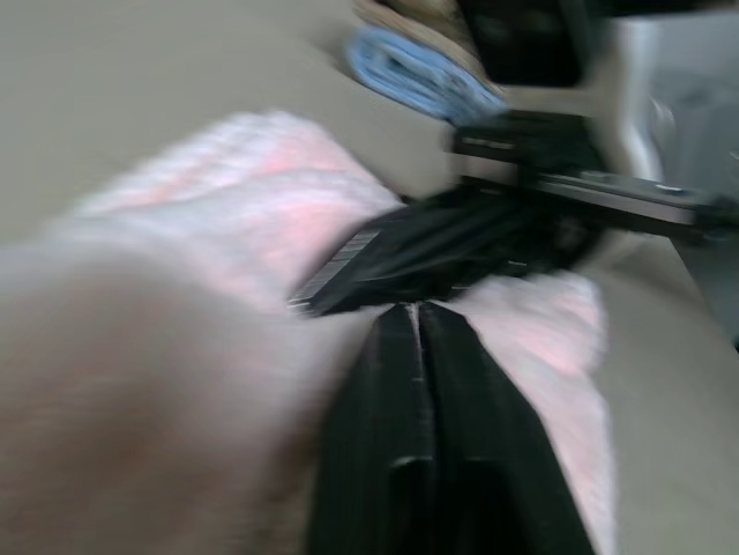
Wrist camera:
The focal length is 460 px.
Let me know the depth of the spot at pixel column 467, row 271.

133 mm

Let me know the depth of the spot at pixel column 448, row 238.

131 mm

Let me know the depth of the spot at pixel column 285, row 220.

126 mm

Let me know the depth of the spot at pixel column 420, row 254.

124 mm

